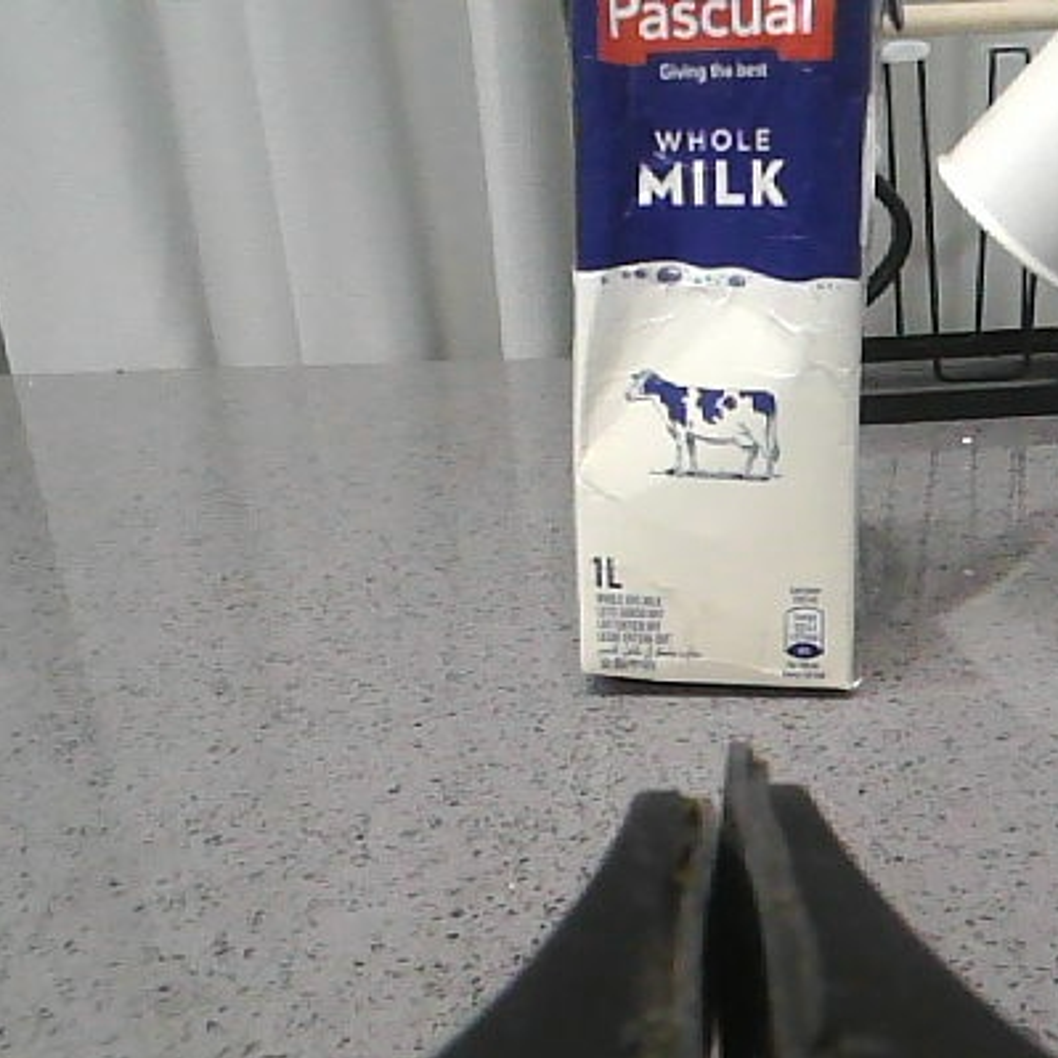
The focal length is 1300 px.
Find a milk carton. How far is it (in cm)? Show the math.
Pixel: (717, 346)
Opposite edges: (571, 346), (860, 346)
Size in pixels = 860 − 571 = 289 px
Physical size ≈ 7.1 cm
Depth = focal length × physical size ÷ size in pixels = 1300 × 7.1 ÷ 289 = 31.9 cm
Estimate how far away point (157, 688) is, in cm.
37.5
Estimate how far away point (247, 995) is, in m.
0.247
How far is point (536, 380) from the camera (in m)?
0.720
